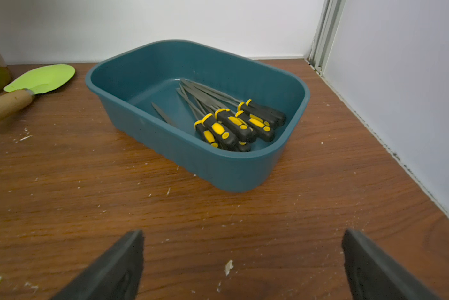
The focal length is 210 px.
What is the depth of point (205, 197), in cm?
22.3
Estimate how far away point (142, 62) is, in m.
0.331
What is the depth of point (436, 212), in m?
0.225
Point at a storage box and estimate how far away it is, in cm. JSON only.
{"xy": [207, 166], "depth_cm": 21.1}
